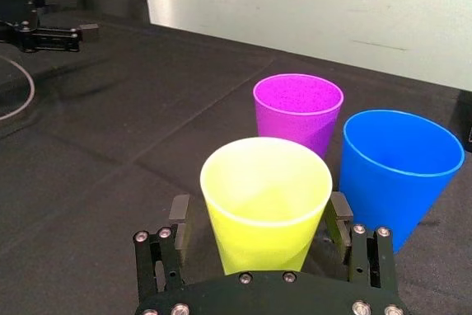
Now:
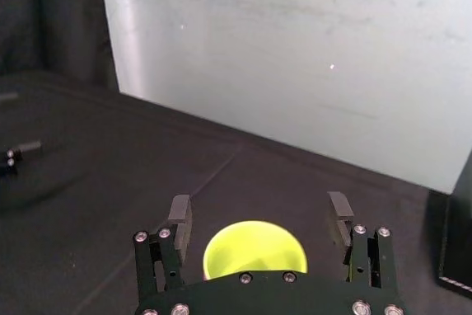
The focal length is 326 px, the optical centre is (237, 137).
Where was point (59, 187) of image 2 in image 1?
[109, 84]
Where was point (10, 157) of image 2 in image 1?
[73, 32]
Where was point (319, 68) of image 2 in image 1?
[350, 1]
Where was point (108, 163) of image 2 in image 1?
[151, 70]
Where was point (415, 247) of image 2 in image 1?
[443, 126]
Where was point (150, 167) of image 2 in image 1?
[189, 73]
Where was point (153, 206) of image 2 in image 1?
[194, 96]
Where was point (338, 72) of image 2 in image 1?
[369, 3]
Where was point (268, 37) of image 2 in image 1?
out of view
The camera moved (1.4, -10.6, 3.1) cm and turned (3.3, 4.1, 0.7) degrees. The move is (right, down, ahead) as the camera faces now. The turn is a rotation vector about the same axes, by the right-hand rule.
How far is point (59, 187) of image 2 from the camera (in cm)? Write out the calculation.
In image 1: (109, 84)
Lens distortion: small
Corrected for the turn = (109, 84) rotated by (-3.3, -4.1, -0.7) degrees = (82, 104)
Disparity in y = 104 − 187 = -83 px
Pixels from centre = 104 − 137 = -33 px
Depth = (focal length × move down − pixels from centre × move ahead) / disparity = (326 × (-10.6) − (-33) × 3.1) / (-83) = (-3455.6 − (-102.3)) / (-83) = -3353.3 / (-83) = 40.4 cm
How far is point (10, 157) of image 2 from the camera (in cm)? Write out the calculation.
In image 1: (73, 32)
Lens distortion: small
Corrected for the turn = (73, 32) rotated by (-3.3, -4.1, -0.7) degrees = (45, 51)
Disparity in y = 51 − 157 = -106 px
Pixels from centre = 51 − 137 = -86 px
Depth = (focal length × move down − pixels from centre × move ahead) / disparity = (326 × (-10.6) − (-86) × 3.1) / (-106) = (-3455.6 − (-266.6)) / (-106) = -3189 / (-106) = 30.1 cm
